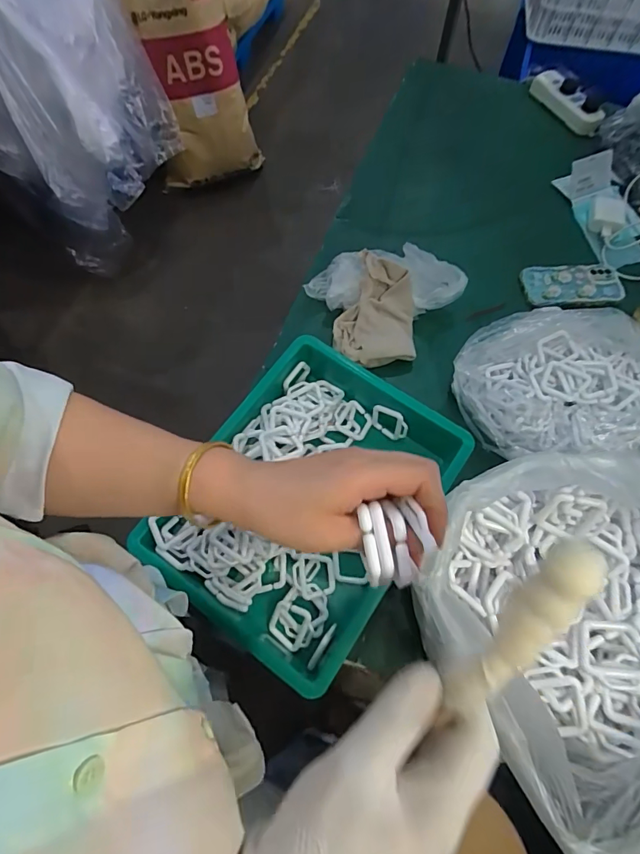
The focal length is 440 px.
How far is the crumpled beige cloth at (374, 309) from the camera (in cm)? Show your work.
Edge pixels: (370, 251), (370, 368)
True size across the line of sight: about 17.6 cm
Size in pixels = 368 - 251 = 117 px
Distance from the camera = focal length * true size / size in pixels = 440 * 17.6 / 117 = 66.2 cm
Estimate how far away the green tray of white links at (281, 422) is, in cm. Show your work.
Edge pixels: (388, 383), (227, 640)
True size across the line of sight: about 37.3 cm
Size in pixels = sqrt((388 - 227)^2 + (640 - 383)^2) = 303 px
Distance from the camera = focal length * true size / size in pixels = 440 * 37.3 / 303 = 54.2 cm
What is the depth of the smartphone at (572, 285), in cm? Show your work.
Edge pixels: (522, 287), (622, 284)
True size across the line of sight: about 16.5 cm
Size in pixels = sqrt((622 - 522)^2 + (287 - 284)^2) = 100 px
Distance from the camera = focal length * true size / size in pixels = 440 * 16.5 / 100 = 72.6 cm
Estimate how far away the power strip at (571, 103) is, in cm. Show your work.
Edge pixels: (536, 74), (598, 128)
True size across the line of sight: about 16.7 cm
Size in pixels = sqrt((598 - 536)^2 + (128 - 74)^2) = 82 px
Distance from the camera = focal length * true size / size in pixels = 440 * 16.7 / 82 = 89.6 cm
